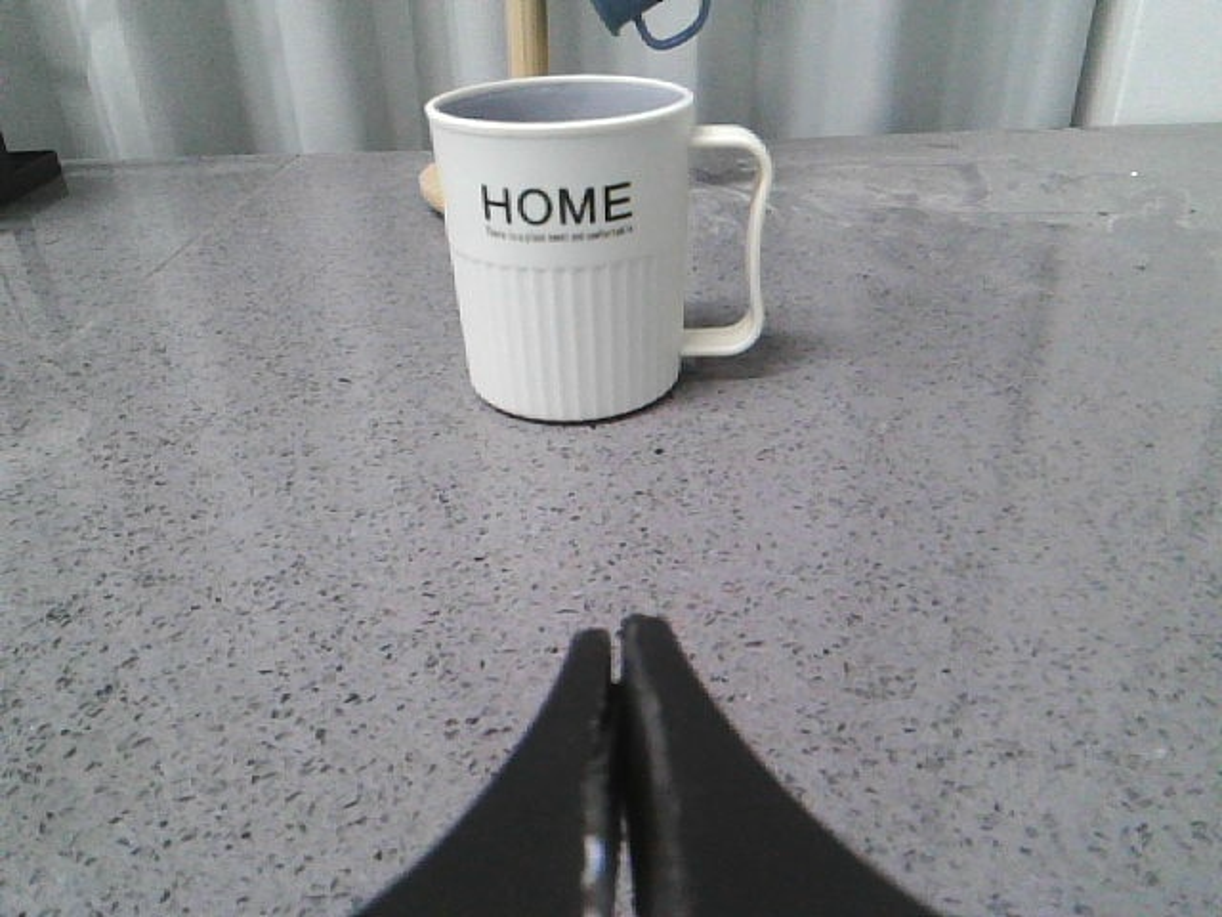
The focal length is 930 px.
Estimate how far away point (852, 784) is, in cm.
17.5
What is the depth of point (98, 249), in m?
0.489
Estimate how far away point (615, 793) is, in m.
0.085
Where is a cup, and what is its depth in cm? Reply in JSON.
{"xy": [575, 251], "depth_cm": 27.5}
